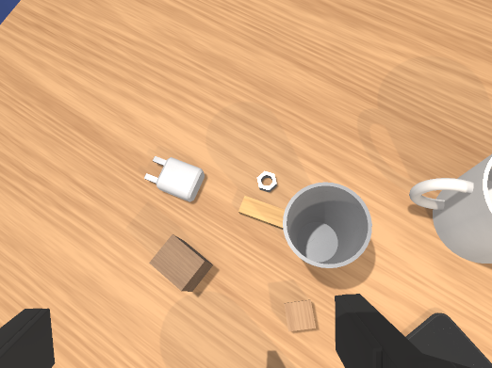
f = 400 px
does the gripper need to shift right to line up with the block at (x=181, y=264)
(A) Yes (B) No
B

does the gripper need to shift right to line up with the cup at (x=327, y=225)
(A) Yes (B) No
A

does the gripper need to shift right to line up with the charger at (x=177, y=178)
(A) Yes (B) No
B

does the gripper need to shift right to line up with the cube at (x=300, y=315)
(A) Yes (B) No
A

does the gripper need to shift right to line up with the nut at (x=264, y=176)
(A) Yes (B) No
A

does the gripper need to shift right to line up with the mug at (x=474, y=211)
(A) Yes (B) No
A

